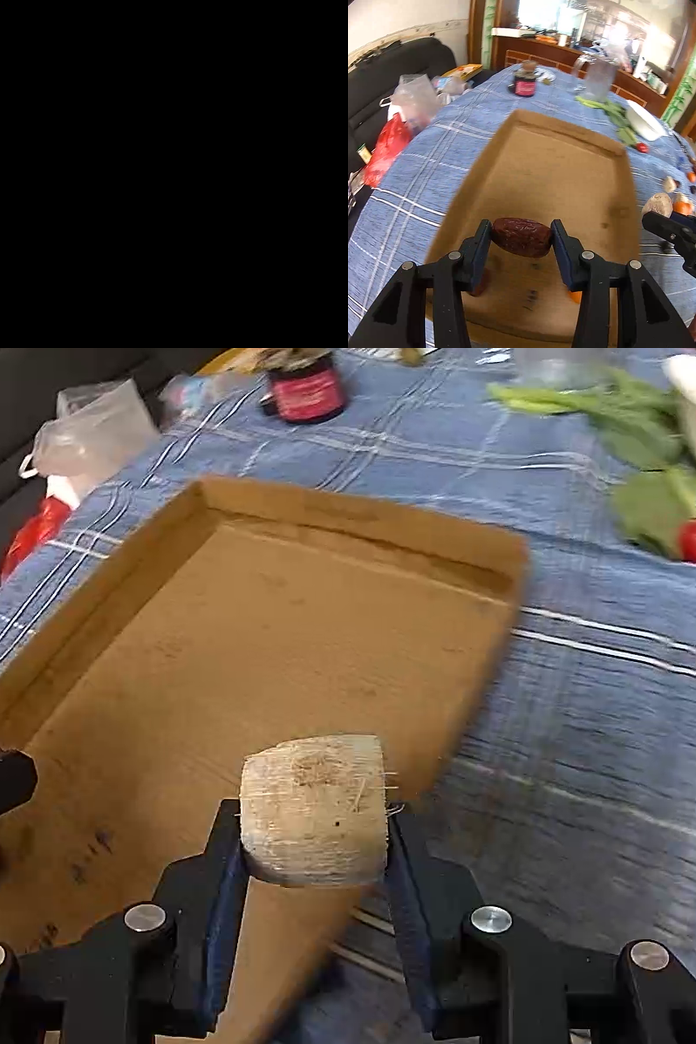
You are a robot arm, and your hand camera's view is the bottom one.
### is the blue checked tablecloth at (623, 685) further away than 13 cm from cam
Yes

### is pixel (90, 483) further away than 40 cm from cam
Yes

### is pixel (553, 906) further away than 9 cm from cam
Yes

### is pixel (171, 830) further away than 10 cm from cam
Yes

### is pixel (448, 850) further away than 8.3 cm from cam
Yes

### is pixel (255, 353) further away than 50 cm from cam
Yes

